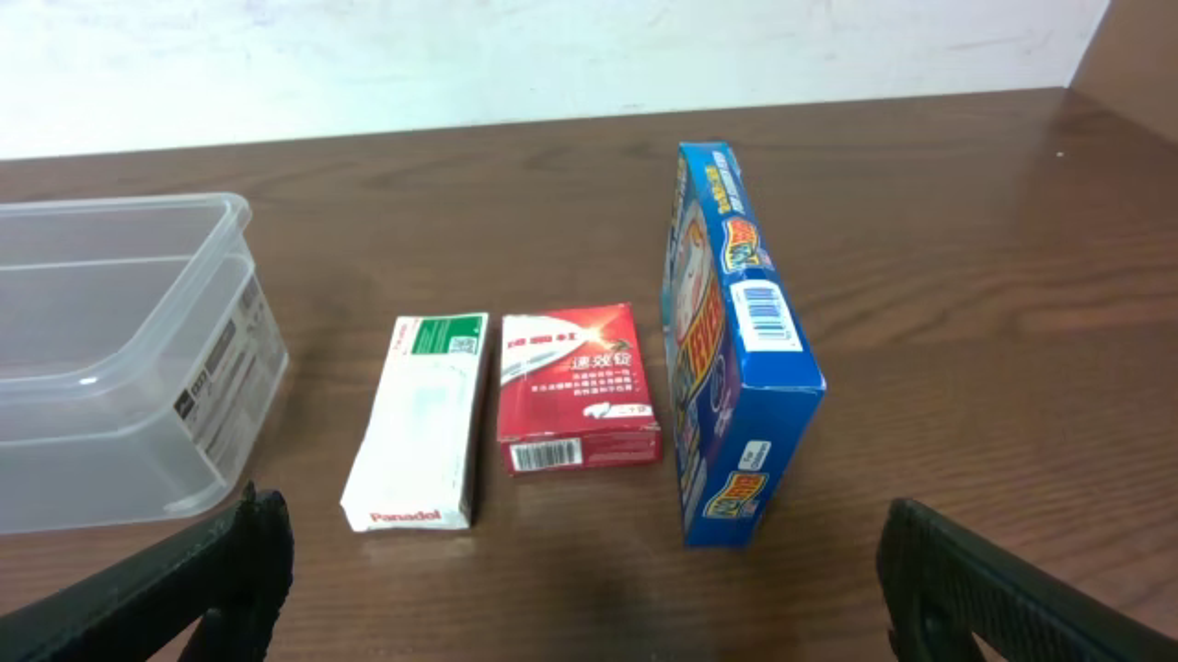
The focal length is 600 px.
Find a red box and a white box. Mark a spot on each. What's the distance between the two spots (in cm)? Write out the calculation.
Red box: pixel (575, 388), depth ≈ 27.3 cm
White box: pixel (426, 442), depth ≈ 26.5 cm
Offset in the image plane ≈ 7.0 cm
Depth offset = 27.3 − 26.5 = 0.8 cm
Straight-line distance = √(offset in the image plane² + depth offset²) = √(7.0² + 0.8²) = 7.0 cm
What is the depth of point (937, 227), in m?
0.418
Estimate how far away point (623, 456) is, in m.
0.273
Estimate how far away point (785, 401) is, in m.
0.181
